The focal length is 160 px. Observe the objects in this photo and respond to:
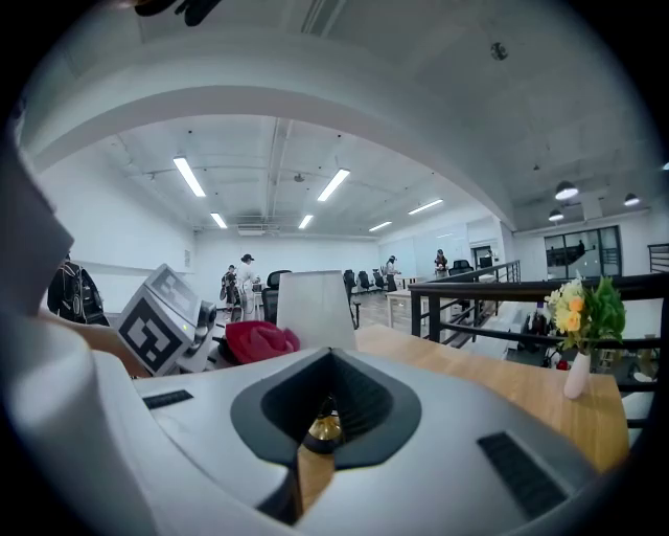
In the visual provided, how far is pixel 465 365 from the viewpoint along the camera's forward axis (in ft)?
1.367

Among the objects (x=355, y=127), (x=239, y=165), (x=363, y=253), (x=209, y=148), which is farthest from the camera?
(x=363, y=253)

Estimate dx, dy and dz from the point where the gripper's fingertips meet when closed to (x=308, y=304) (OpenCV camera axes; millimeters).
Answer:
(-31, 3, 127)

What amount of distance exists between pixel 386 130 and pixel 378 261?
18.753 ft

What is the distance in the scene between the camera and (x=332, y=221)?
5.735 m

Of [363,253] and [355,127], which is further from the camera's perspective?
[363,253]

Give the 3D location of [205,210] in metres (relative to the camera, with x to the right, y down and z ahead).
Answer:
(-3.904, -1.709, 3.885)

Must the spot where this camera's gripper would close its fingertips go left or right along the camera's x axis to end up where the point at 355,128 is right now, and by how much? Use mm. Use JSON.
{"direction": "right", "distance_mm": 164}

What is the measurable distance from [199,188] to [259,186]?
1478 mm

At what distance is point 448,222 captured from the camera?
4167mm

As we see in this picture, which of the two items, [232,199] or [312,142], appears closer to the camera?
[312,142]

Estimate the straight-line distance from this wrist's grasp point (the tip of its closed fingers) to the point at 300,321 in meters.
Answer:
0.136

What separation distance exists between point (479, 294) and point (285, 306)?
832 millimetres

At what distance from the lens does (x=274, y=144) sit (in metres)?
2.094

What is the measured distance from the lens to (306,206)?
4.957m

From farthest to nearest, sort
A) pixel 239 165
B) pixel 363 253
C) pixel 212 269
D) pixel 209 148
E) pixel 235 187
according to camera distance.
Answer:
pixel 363 253 > pixel 212 269 > pixel 235 187 > pixel 239 165 > pixel 209 148

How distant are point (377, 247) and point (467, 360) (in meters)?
6.275

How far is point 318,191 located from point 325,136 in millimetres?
1855

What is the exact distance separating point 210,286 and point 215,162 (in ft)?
12.938

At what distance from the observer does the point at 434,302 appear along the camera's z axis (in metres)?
0.838

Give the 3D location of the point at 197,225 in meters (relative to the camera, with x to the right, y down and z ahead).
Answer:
(-4.610, -1.402, 4.265)

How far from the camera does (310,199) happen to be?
4.554m

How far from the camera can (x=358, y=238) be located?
610.9cm

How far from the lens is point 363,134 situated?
975 mm

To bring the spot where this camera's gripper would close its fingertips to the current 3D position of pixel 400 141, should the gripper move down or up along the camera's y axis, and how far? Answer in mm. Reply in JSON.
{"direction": "up", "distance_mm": 1073}

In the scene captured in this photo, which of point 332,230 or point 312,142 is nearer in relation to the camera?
point 312,142

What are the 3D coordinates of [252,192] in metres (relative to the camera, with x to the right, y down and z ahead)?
(-2.070, -1.908, 3.547)
